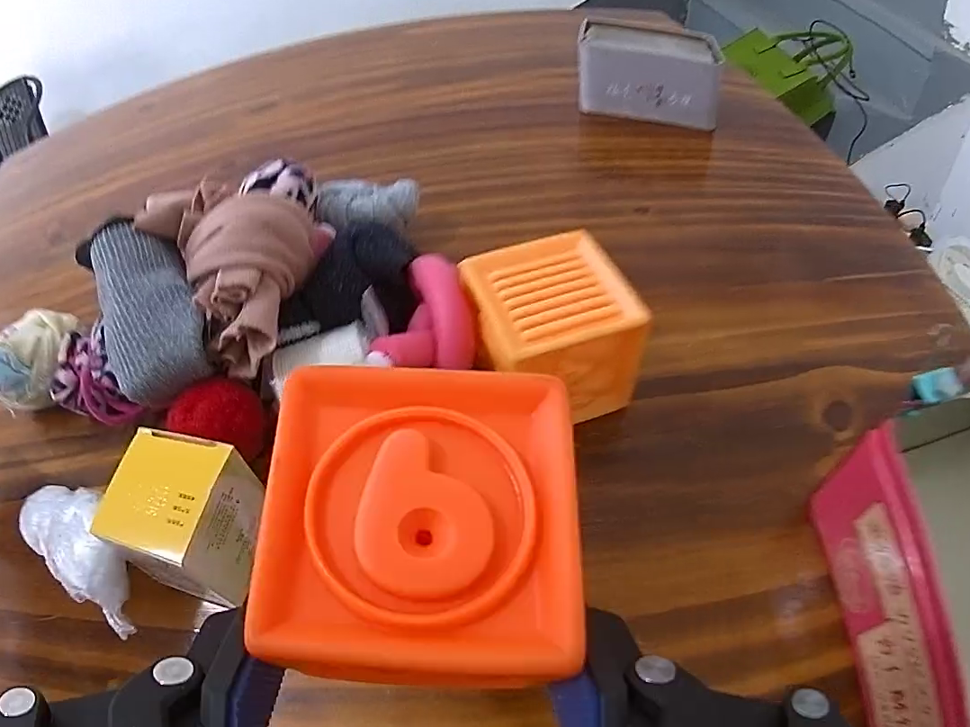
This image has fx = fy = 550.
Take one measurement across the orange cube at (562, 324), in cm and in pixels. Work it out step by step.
Real size: about 7.2 cm
Edges: (541, 240), (587, 419)
Size in the image = sqrt((587 - 541)^2 + (419 - 240)^2) = 185 px
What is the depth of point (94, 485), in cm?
24.0
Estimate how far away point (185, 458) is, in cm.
17.3
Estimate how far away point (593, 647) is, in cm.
8.4
